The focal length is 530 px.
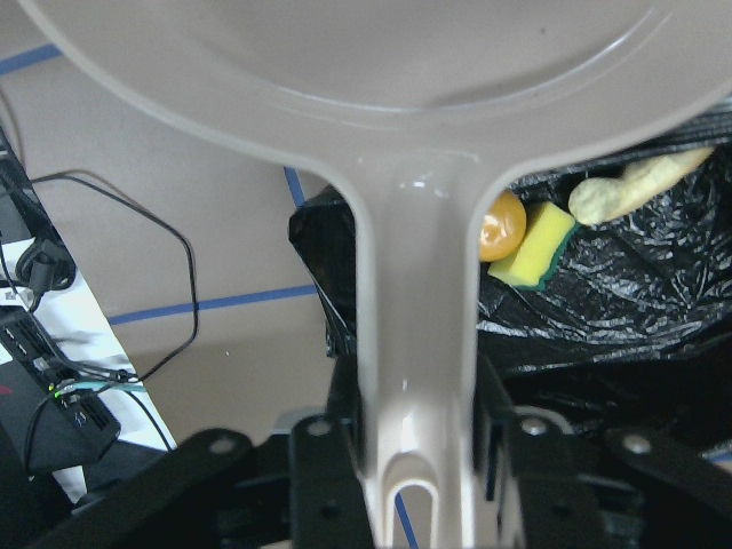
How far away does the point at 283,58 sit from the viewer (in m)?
0.168

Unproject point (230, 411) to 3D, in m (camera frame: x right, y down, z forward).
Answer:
(-0.140, 0.138, 0.528)

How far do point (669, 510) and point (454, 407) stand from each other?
56 millimetres

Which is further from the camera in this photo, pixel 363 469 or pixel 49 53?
pixel 49 53

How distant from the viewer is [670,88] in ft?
0.482

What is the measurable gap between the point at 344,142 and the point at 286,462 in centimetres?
9.0

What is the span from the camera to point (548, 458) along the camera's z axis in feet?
0.315

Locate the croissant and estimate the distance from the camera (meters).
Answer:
(628, 189), 0.356 meters

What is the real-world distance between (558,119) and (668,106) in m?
0.028

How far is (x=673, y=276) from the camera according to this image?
1.353 feet

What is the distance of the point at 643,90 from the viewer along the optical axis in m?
0.151

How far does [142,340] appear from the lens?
1.680 ft

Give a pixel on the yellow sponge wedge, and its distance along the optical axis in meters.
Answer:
[532,241], 0.393 meters

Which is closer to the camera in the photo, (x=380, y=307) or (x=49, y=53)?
(x=380, y=307)

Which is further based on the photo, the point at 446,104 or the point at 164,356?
the point at 164,356

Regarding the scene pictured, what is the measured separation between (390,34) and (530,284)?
28.3 centimetres

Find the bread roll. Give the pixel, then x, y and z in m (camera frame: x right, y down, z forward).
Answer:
[501, 225], at (0.095, -0.034, 0.384)

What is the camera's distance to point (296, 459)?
9.6cm

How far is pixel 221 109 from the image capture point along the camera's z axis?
0.492 feet

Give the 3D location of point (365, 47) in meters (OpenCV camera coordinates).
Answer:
(-0.002, -0.072, 0.168)
